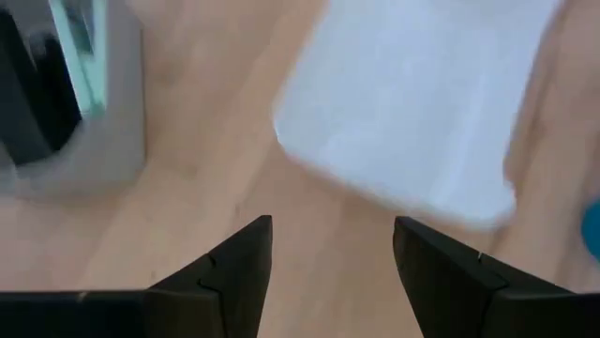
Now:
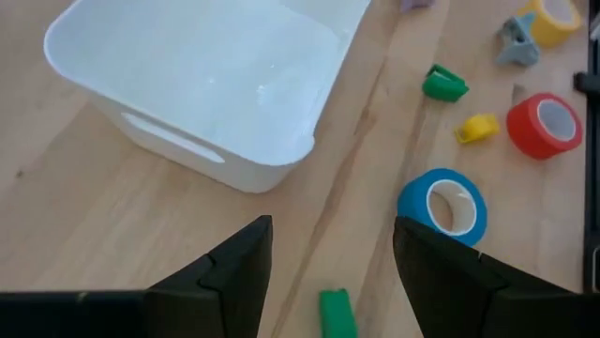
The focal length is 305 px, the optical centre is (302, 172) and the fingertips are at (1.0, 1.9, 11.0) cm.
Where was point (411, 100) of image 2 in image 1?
[592, 100]
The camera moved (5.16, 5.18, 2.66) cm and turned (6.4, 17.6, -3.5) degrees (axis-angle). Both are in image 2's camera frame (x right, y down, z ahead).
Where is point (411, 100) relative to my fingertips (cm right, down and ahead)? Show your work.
Same point in image 1: (592, 100)
Lens distortion: small
Corrected for the turn = (592, 100) rotated by (-6.4, -17.6, 3.5) degrees = (450, 157)
Parallax in y = 157 - 100 = 57 px
Pixels from centre = 157 - 172 = -15 px
Depth = (focal length * move down - pixels from centre * move ahead) / parallax = (305 * 5.18 - (-15) * 2.66) / 57 = (1579.9 - (-39.9)) / 57 = 1619.8 / 57 = 28.4 cm
Right of the camera = (x - centre x) * depth / focal length = (411 - 302) * 28.4 / 305 = 10.1 cm
Down from the camera = (y - centre y) * depth / focal length = (100 - 172) * 28.4 / 305 = -6.7 cm
Offset = (right, down, depth) - fingertips = (10.1, -6.7, 28.4) - (1.0, 1.9, 11.0) = (9.1, -8.6, 17.4) cm
Between the fingers? no
